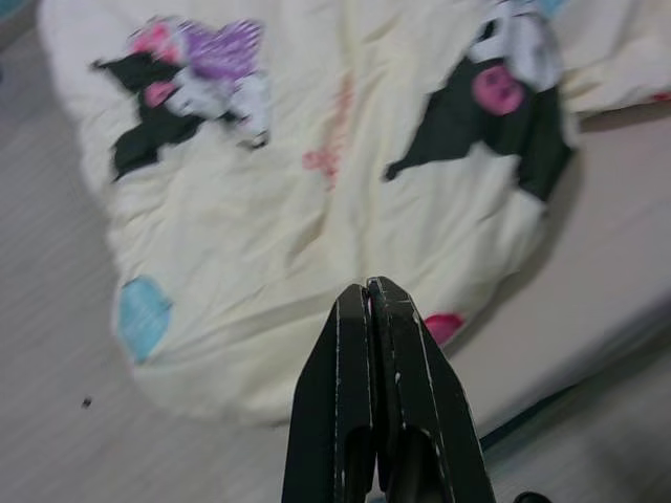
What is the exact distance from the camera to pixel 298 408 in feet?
0.235

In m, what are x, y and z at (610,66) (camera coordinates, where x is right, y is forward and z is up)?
(0.243, 0.388, 0.168)

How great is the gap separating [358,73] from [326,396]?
0.422m

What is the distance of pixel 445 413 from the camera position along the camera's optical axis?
0.069 metres

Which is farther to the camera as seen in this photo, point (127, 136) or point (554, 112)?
point (127, 136)

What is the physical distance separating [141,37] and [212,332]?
0.388 m

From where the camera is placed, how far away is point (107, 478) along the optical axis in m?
0.859

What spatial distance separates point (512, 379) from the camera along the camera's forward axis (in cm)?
36.0

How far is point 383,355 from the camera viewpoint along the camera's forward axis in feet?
0.258

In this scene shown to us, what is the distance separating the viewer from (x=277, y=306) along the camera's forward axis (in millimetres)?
369

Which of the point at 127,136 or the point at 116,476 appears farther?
the point at 116,476

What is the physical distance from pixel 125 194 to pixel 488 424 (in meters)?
0.427

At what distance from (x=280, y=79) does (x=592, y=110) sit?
311 millimetres

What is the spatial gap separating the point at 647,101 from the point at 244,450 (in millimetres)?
825

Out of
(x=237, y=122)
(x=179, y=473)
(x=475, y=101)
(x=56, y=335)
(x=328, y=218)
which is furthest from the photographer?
(x=56, y=335)

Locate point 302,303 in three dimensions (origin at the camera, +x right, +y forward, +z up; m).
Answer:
(-0.032, 0.368, -0.043)

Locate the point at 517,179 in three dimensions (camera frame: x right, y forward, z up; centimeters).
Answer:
(13.8, 33.7, 5.7)

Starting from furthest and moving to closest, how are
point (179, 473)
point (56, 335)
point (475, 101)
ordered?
1. point (56, 335)
2. point (179, 473)
3. point (475, 101)

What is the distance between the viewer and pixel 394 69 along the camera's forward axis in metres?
0.420

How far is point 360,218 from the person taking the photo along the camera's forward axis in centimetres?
38.2

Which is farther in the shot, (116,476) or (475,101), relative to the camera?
(116,476)

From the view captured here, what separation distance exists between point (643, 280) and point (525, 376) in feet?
0.422

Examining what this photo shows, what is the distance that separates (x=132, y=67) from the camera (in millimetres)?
510
